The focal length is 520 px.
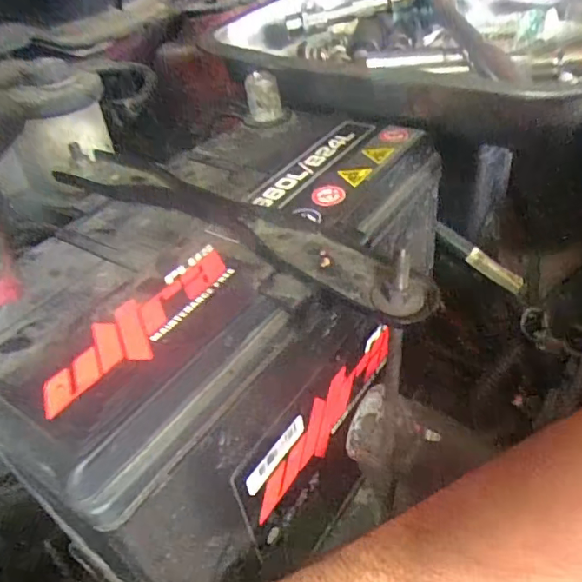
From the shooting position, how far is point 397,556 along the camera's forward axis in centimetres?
18.3

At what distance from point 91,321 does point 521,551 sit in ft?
0.528

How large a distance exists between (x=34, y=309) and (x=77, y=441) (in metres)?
0.069

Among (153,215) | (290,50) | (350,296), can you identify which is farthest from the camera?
(290,50)

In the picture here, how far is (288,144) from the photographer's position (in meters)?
0.278

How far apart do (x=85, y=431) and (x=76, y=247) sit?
0.100 meters

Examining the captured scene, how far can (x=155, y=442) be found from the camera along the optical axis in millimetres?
156

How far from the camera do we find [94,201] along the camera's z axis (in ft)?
0.803

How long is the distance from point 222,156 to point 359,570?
20.1 cm

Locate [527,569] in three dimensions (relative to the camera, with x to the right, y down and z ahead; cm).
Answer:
(7.4, 8.7, 16.2)

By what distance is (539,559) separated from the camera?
0.162 metres

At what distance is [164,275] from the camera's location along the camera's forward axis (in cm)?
19.7

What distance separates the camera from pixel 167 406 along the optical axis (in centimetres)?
16.0

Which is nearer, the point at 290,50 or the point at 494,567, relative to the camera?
the point at 494,567

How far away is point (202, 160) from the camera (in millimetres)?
270

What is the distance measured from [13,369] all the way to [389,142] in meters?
0.192

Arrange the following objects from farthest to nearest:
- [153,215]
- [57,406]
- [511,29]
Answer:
[511,29], [153,215], [57,406]

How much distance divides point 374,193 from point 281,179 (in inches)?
1.72

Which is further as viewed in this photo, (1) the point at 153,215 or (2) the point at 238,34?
(2) the point at 238,34

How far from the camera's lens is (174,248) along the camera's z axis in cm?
21.1

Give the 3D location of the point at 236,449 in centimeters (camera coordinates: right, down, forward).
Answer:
(-2.0, 5.9, 19.4)

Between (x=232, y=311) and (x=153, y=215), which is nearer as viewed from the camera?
(x=232, y=311)

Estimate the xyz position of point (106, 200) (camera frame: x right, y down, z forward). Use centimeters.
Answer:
(-8.7, -4.3, 24.4)
